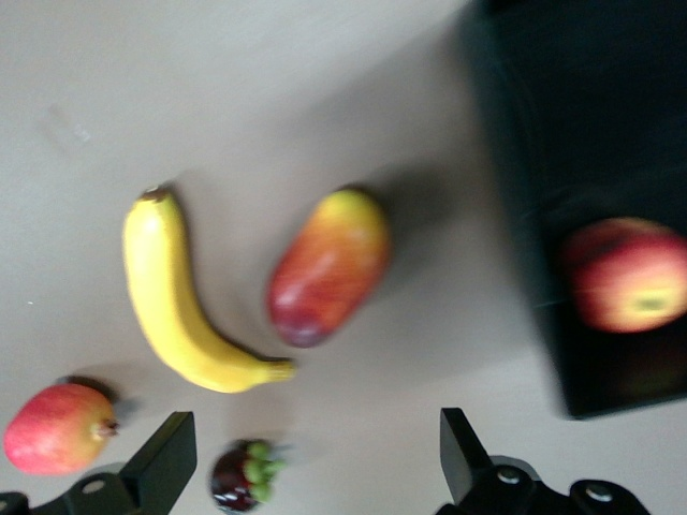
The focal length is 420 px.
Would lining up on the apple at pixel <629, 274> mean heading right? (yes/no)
Yes
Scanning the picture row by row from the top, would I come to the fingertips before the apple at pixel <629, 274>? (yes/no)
No
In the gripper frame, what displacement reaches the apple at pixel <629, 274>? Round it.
18 centimeters to the right; 5 centimeters up; 8 centimeters forward
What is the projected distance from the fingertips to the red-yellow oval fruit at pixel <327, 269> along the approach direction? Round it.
10 centimeters
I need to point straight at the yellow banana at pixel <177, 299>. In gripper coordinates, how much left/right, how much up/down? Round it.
12 centimeters to the left; 2 centimeters up
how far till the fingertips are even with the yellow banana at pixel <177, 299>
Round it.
15 centimeters
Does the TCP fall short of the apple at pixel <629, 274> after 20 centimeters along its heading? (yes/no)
No
